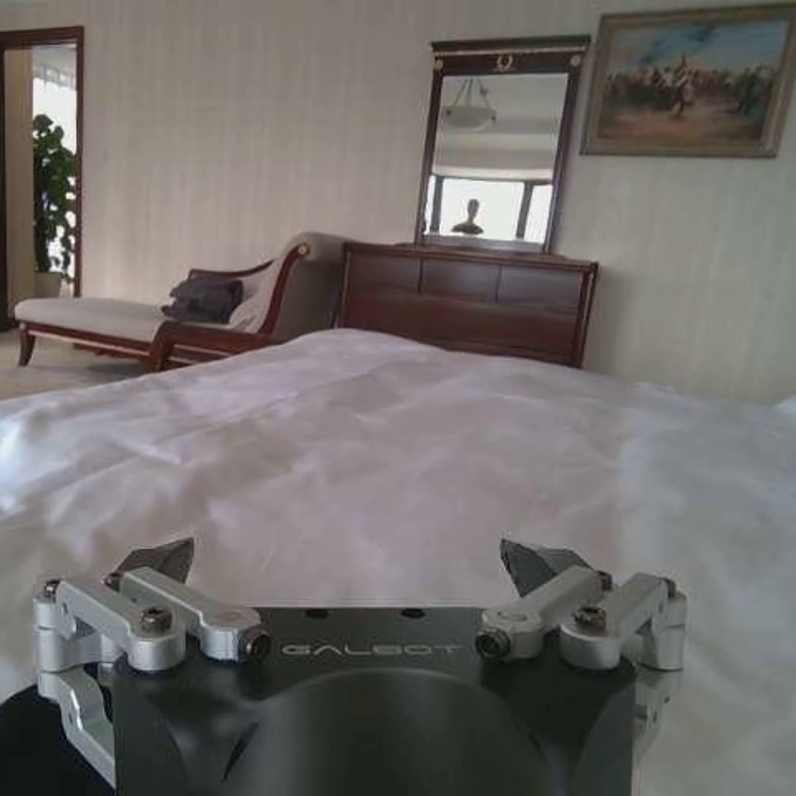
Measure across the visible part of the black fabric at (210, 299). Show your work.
Actual size ≈ 36.0 cm
Edge pixels: (174, 299), (241, 299)
Size in the image = 241 - 174 = 67 px
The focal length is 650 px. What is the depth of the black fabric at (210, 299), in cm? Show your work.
Depth = focal length * actual size / size in the image = 650 * 36.0 / 67 = 349.3 cm
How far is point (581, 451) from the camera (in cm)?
71.6
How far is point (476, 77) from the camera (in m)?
3.12
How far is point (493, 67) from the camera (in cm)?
307.1
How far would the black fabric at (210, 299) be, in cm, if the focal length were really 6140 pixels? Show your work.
Depth = focal length * actual size / size in the image = 6140 * 36.0 / 67 = 3299.1 cm
